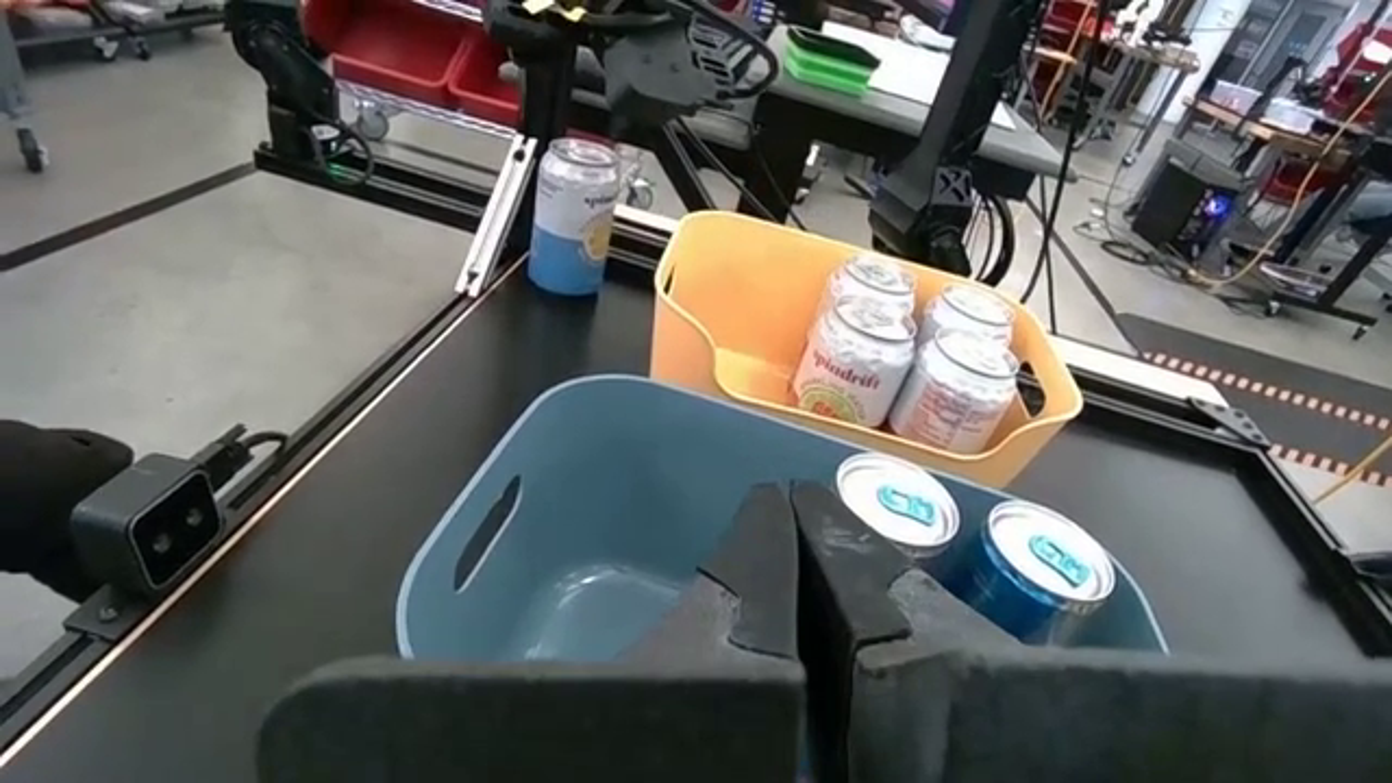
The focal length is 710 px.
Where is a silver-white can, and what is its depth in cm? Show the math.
Position in the image: (858, 357)
Endpoints: (807, 341), (903, 376)
Size in pixels = √((903 - 807)² + (376 - 341)²) = 102 px
True size ≈ 6.5 cm
Depth = focal length × true size / size in pixels = 710 × 6.5 / 102 = 45.2 cm
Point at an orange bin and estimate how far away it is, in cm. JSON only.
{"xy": [747, 270], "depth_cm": 53.3}
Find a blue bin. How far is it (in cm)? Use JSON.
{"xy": [573, 540], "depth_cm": 36.4}
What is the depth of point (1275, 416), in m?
2.864
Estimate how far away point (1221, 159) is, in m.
4.246
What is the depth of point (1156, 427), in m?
0.681
